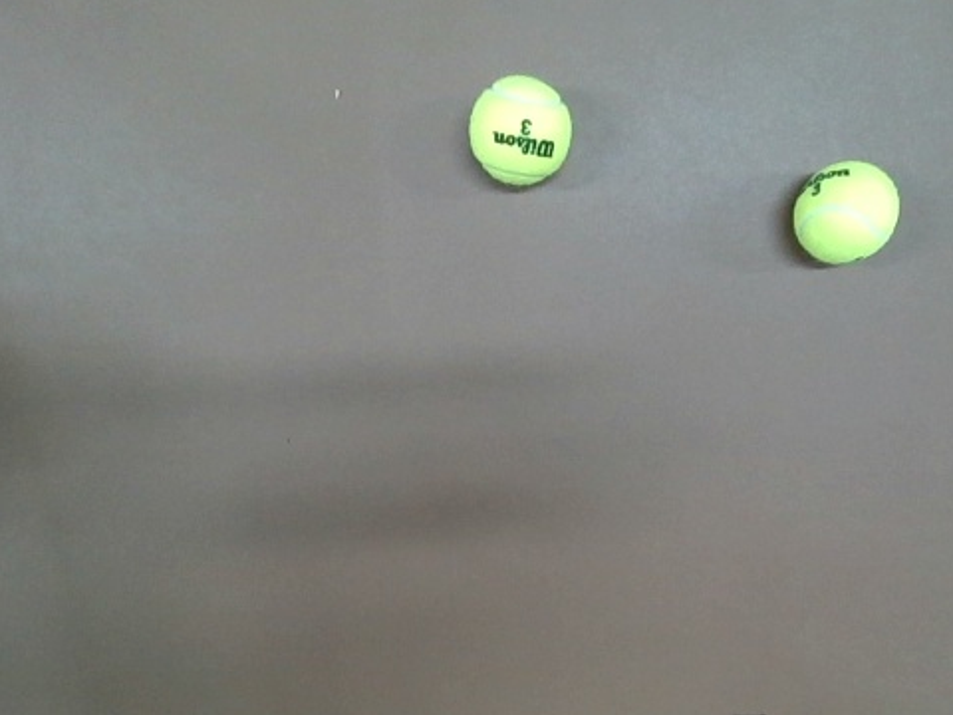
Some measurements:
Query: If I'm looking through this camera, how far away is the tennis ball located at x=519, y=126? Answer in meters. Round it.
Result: About 0.49 meters.
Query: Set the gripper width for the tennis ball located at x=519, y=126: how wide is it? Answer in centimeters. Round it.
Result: About 7 centimeters.
